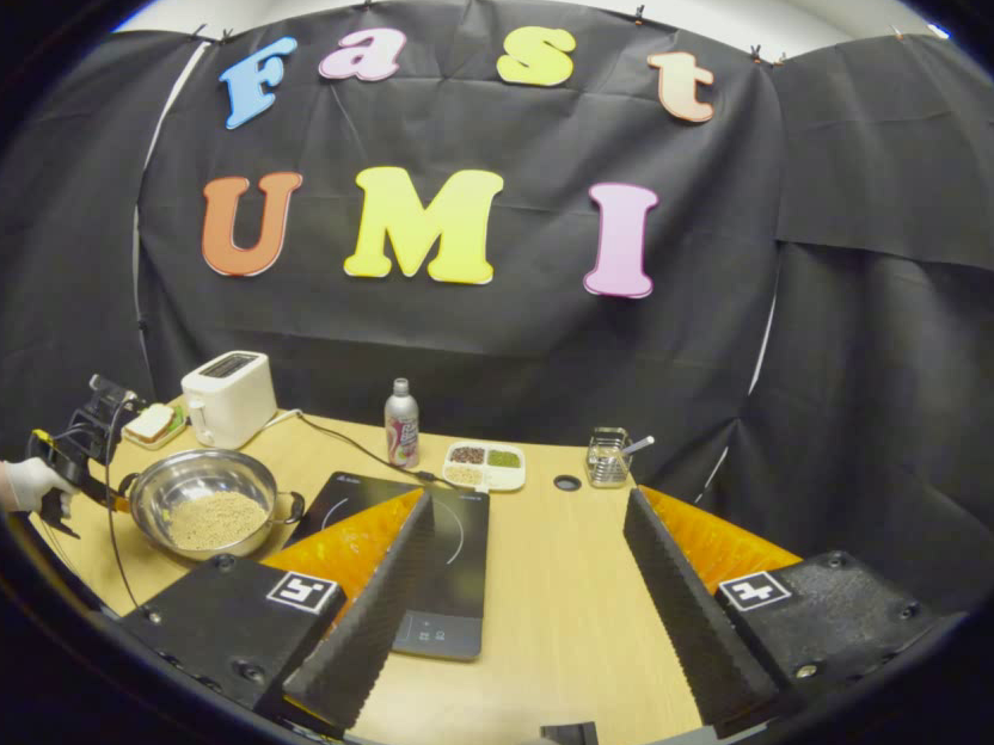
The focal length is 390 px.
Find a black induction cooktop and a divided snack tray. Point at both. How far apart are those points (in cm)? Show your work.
Black induction cooktop: pixel (443, 619), depth ≈ 32.9 cm
Divided snack tray: pixel (476, 469), depth ≈ 71.0 cm
Difference across the image ≈ 8.5 cm
Depth difference = 71.0 − 32.9 = 38.1 cm
Distance = √(difference across the image² + depth difference²) = √(8.5² + 38.1²) = 39.0 cm
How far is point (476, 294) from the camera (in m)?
0.891
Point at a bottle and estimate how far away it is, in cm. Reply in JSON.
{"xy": [402, 413], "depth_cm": 66.7}
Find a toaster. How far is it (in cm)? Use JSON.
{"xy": [226, 389], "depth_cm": 58.3}
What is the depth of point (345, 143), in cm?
76.5
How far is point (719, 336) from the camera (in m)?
0.889
